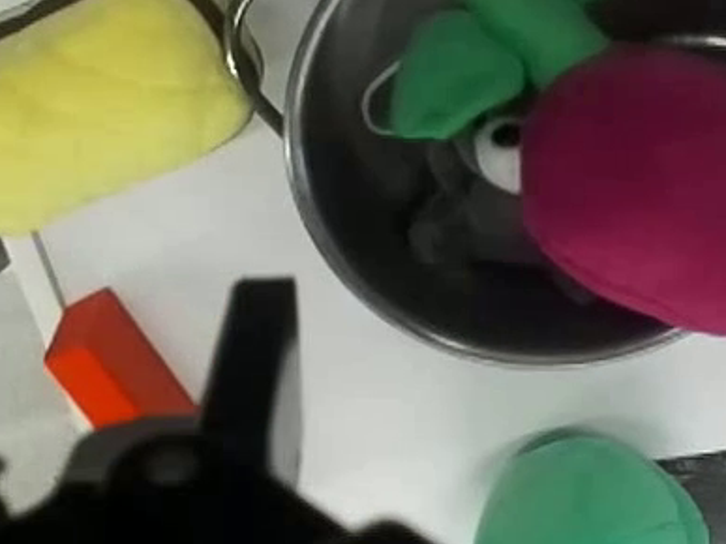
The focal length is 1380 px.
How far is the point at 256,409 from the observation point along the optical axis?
0.128m

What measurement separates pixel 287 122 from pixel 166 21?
3.6cm

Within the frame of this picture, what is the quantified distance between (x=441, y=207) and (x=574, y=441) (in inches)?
3.68

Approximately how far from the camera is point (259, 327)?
0.142 meters

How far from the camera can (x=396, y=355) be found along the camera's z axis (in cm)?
39.8

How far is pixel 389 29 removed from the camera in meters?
0.336

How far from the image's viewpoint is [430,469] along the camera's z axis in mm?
417

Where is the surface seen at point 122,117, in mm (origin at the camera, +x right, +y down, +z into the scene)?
(-55, -36, 316)

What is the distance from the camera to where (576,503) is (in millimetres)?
375

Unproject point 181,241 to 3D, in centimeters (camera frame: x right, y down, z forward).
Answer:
(-5.0, -0.9, 38.7)

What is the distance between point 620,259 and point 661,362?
10.4cm

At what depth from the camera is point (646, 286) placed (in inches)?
11.70

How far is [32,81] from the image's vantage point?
0.315 meters

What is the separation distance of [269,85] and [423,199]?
0.174 ft

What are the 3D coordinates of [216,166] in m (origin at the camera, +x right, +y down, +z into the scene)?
(-0.039, -0.029, 0.374)

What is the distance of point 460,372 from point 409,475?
0.130ft

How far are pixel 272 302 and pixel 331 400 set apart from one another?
263 millimetres

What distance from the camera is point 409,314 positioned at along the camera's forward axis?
32.9 cm
